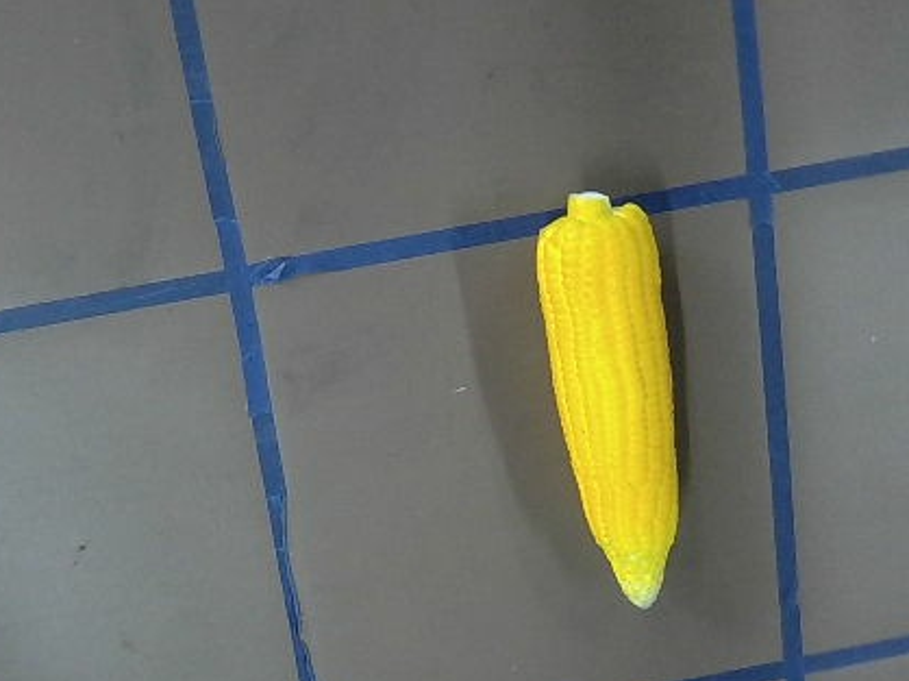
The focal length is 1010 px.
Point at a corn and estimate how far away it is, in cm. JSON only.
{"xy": [594, 255], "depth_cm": 41.3}
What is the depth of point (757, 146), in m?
0.45
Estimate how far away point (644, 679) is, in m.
0.51
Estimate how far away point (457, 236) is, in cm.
45.3
